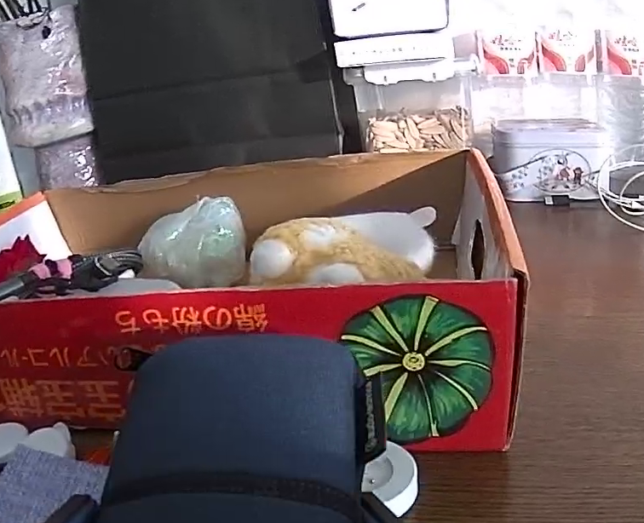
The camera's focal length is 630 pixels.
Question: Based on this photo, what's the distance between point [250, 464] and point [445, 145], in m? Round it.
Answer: 0.48 metres.

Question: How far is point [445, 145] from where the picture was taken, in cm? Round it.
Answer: 56 centimetres.

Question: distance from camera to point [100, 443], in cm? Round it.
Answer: 25 centimetres.

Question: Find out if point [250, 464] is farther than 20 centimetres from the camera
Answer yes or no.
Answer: No.

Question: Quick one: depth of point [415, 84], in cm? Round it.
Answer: 55 centimetres.

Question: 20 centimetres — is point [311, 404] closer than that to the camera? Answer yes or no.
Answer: Yes.

